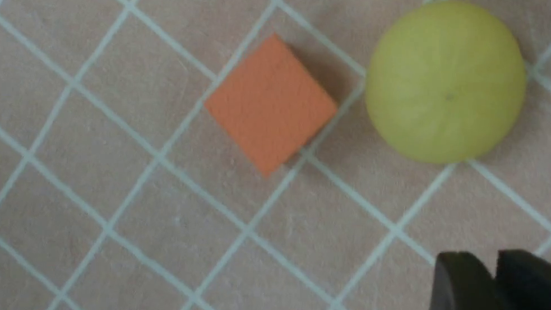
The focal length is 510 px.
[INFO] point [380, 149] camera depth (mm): 216
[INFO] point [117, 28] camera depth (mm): 246
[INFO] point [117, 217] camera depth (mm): 249
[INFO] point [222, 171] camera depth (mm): 237
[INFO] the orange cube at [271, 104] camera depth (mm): 191
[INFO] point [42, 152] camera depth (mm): 259
